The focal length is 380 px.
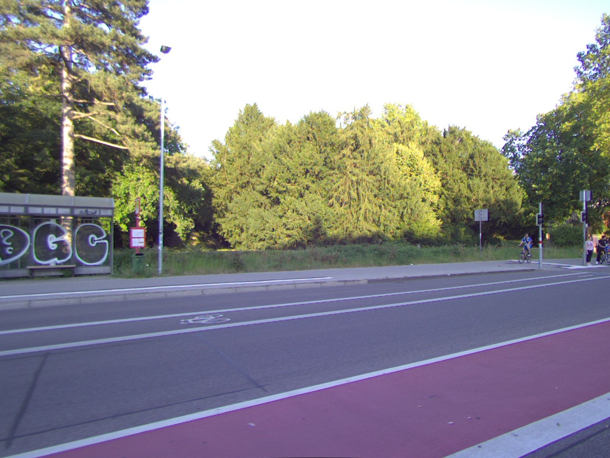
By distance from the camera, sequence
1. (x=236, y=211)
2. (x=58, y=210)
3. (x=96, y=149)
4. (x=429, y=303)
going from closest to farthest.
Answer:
1. (x=429, y=303)
2. (x=58, y=210)
3. (x=96, y=149)
4. (x=236, y=211)

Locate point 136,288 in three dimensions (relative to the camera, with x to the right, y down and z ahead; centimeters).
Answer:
(-467, 159, 1059)

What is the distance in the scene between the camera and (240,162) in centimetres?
4606

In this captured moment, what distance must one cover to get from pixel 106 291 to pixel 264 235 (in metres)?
32.3

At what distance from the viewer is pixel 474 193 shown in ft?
142

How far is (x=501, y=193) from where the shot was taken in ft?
146

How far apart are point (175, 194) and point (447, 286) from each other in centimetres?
3841

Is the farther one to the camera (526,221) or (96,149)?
(526,221)

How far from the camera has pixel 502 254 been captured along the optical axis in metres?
26.3

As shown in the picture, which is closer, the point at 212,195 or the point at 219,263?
the point at 219,263

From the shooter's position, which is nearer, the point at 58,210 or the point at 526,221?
the point at 58,210

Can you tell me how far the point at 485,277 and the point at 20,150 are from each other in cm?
4103

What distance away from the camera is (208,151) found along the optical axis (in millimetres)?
50857

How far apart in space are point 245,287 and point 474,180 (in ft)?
128

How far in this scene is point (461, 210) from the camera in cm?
4371

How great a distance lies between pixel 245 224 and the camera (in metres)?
44.3

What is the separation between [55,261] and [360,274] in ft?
38.5

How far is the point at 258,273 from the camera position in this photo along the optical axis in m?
15.0

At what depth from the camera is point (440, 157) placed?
1875 inches

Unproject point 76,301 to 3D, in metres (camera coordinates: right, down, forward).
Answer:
(-5.58, 1.71, 9.37)

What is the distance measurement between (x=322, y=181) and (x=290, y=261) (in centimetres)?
2448

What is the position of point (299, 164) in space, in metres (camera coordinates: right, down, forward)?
(-0.52, -6.27, 38.13)

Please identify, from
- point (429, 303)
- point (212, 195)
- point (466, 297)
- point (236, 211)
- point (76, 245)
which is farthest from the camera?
point (212, 195)
